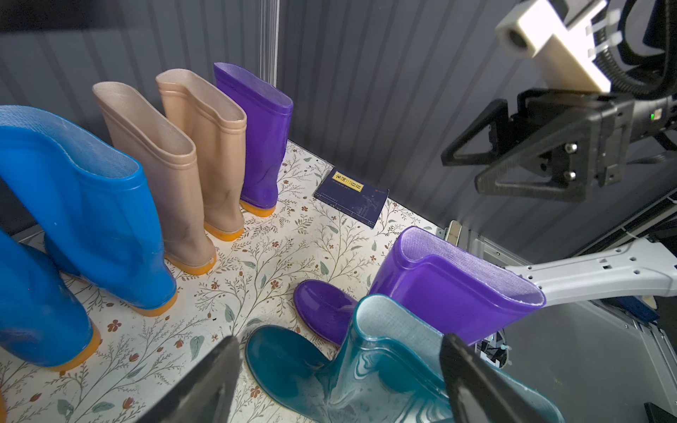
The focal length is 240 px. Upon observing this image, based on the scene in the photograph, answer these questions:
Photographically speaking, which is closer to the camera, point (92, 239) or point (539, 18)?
point (539, 18)

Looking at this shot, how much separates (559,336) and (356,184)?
0.59 metres

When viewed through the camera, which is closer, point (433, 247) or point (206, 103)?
point (433, 247)

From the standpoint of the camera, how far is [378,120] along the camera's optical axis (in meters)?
0.68

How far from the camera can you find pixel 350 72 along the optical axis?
650 mm

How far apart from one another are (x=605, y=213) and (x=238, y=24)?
38.83 inches

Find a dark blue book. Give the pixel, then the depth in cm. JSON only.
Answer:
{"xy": [351, 196], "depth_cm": 67.2}

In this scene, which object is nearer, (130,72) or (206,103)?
(206,103)

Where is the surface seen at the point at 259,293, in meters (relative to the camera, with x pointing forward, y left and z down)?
(0.446, 0.148, 0.145)

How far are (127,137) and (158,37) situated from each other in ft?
1.11

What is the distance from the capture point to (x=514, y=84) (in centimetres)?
50.0

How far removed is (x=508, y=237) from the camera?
67.6cm

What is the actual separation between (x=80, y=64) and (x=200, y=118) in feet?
0.88

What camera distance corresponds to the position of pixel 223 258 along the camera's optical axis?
47.4cm

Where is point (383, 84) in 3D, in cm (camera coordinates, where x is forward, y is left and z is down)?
(62.6, -11.8, -31.3)

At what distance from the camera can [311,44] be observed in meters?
0.66

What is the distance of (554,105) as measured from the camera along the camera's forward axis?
0.19 metres

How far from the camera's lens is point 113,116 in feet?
0.91
